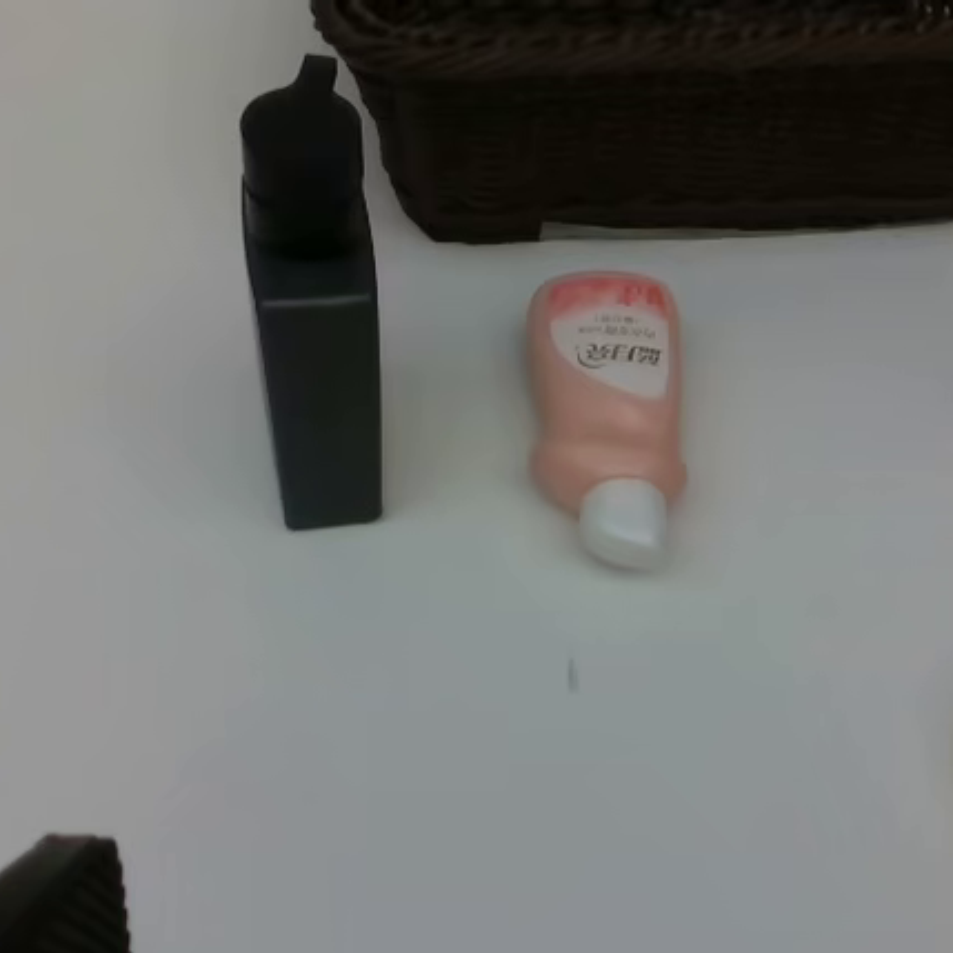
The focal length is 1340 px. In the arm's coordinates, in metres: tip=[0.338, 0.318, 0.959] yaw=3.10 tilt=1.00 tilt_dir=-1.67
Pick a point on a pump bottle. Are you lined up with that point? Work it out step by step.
Pump bottle: at (314, 334)
Going straight down, the gripper lands: below the image
Offset right in the image ≈ -0.045 m
Offset up in the image ≈ 0.214 m
Image right, in the arm's axes = (cos(yaw), sin(yaw)) = (cos(3.10), sin(3.10)) = (-0.999, 0.042)
Image up, in the arm's axes = (-sin(yaw), cos(yaw)) = (-0.042, -0.999)
Move = offset right × image right + offset up × image up = -0.045 × (-0.999, 0.042) + 0.214 × (-0.042, -0.999) = (0.036, -0.216) m
New position = tip + move = (0.338, 0.318) + (0.036, -0.216) = (0.374, 0.102) m
Length of the move = √(0.036² + (-0.216)²) = 0.219 m
Lined up (within 0.02 m)? 0.219 ≥ 0.02, so no
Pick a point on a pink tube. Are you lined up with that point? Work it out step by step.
Pink tube: at (607, 412)
Going straight down, the gripper lands: below the image
Offset right in the image ≈ 0.048 m
Offset up in the image ≈ 0.242 m
Image right, in the arm's axes = (cos(yaw), sin(yaw)) = (cos(3.10), sin(3.10)) = (-0.999, 0.042)
Image up, in the arm's axes = (-sin(yaw), cos(yaw)) = (-0.042, -0.999)
Move = offset right × image right + offset up × image up = 0.048 × (-0.999, 0.042) + 0.242 × (-0.042, -0.999) = (-0.058, -0.240) m
New position = tip + move = (0.338, 0.318) + (-0.058, -0.240) = (0.280, 0.078) m
Length of the move = √((-0.058)² + (-0.240)²) = 0.247 m
Lined up (within 0.02 m)? 0.247 ≥ 0.02, so no
